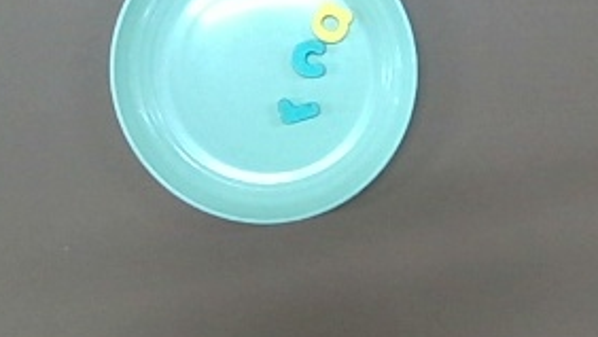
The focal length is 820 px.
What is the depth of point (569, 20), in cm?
55.2
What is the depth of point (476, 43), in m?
0.553
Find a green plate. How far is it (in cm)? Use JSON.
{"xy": [174, 132], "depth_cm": 54.8}
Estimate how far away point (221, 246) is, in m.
0.566
